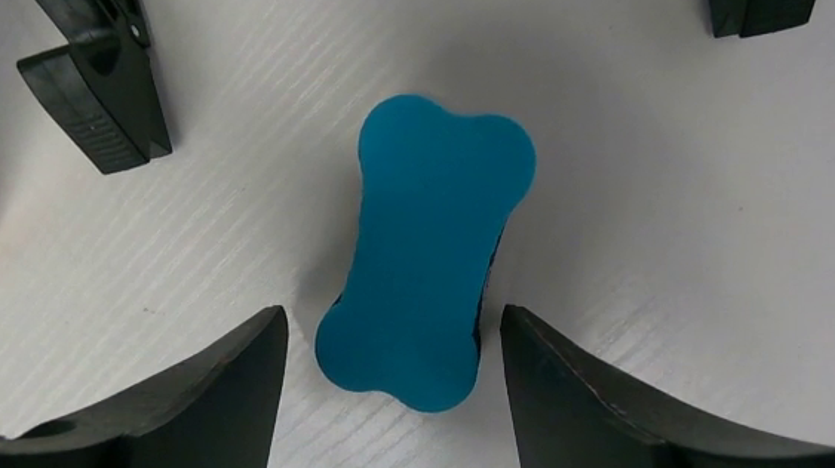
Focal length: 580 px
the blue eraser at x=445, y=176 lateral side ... right
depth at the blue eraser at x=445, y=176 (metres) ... 0.13
